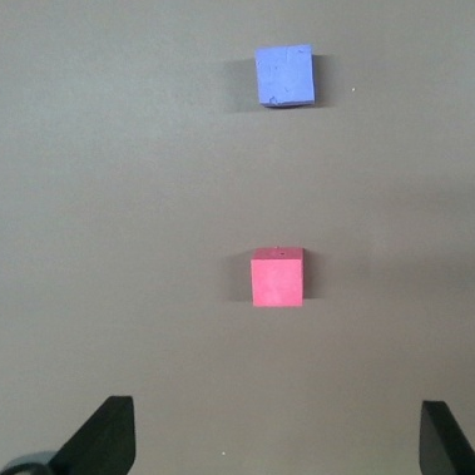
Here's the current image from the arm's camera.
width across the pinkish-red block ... 60 millimeters
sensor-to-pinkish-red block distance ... 581 millimeters
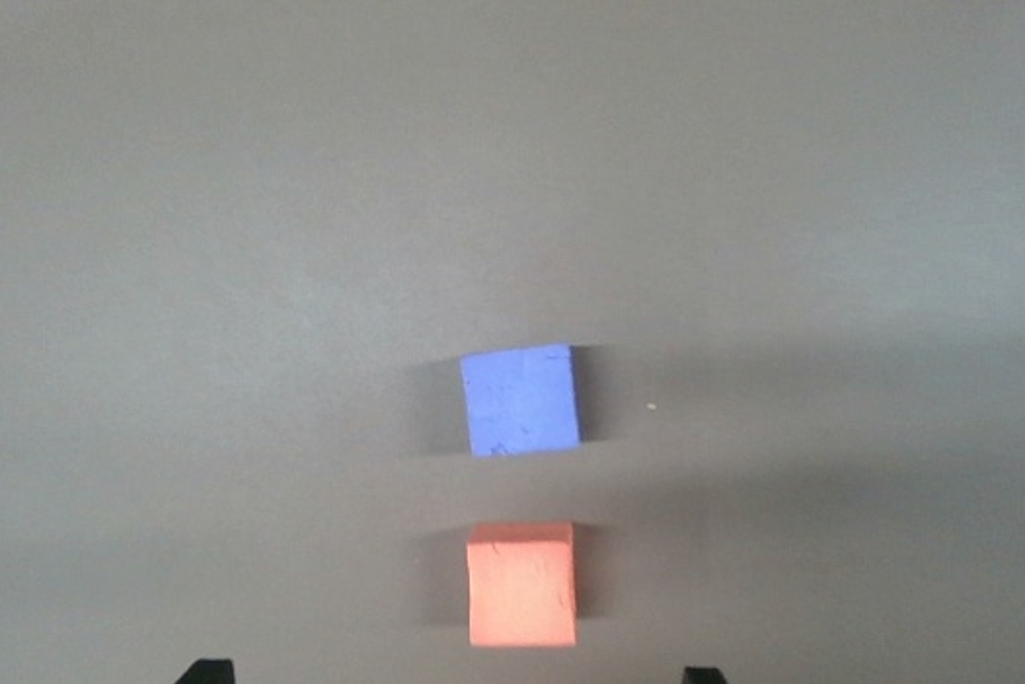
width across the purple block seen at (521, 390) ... 61 millimeters
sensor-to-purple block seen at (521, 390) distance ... 425 millimeters
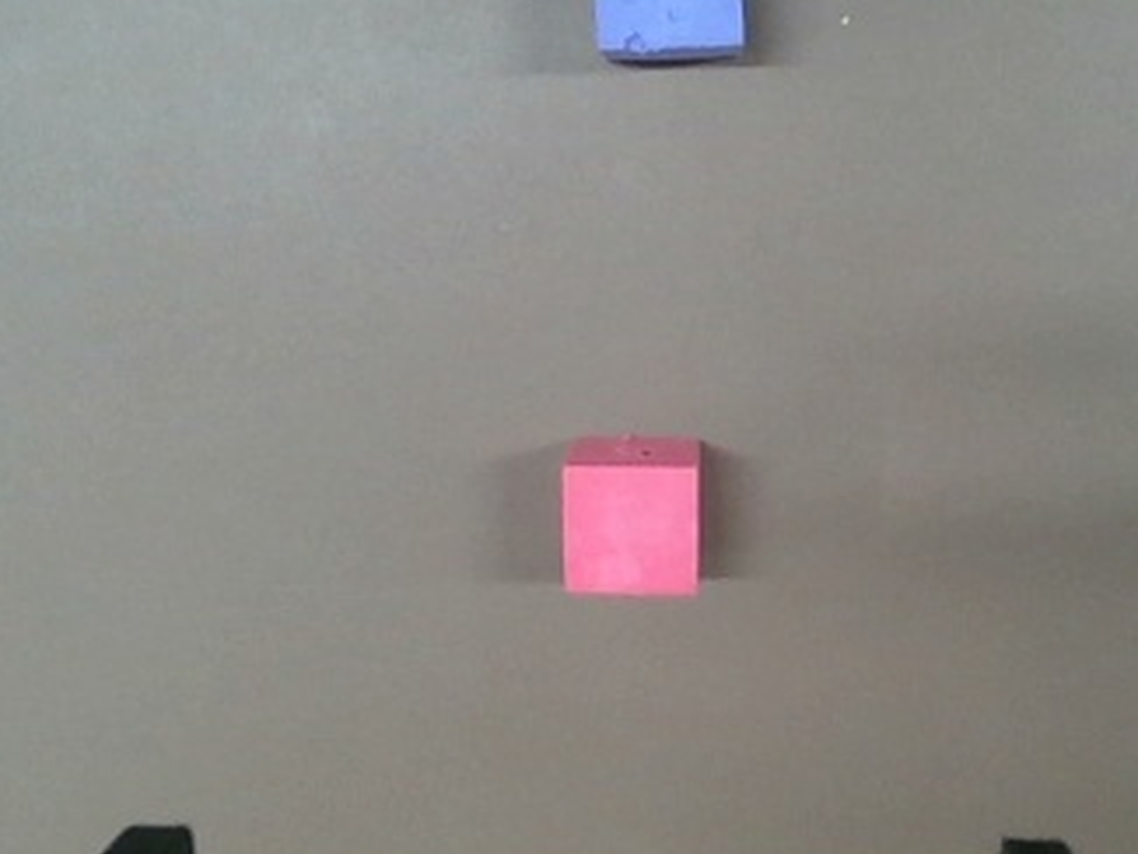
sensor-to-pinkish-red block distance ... 603 millimeters
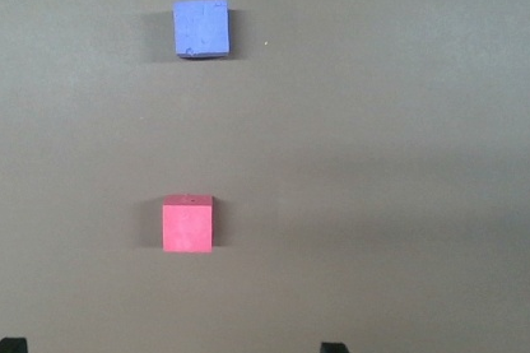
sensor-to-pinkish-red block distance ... 604 millimeters
